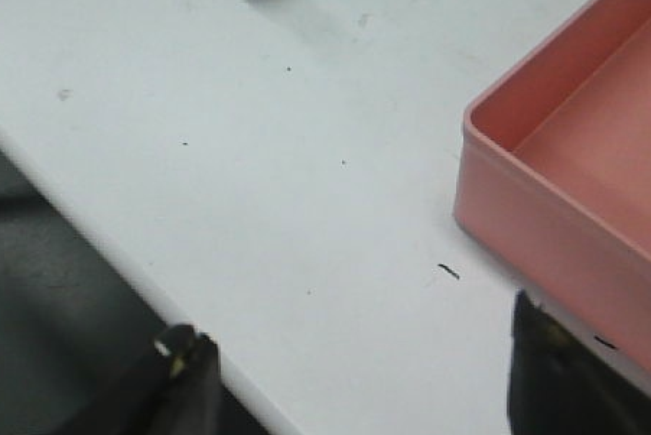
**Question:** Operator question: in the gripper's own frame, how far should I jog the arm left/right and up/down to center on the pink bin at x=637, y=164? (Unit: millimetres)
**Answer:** Right 190 millimetres, then down 90 millimetres.

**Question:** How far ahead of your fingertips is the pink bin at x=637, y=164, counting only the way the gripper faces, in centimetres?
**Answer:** ~35.7 centimetres.

